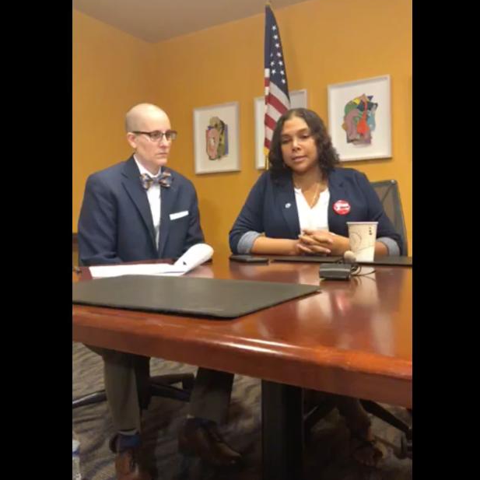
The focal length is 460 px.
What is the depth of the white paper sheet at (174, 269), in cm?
121.6
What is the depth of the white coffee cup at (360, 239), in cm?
126.4
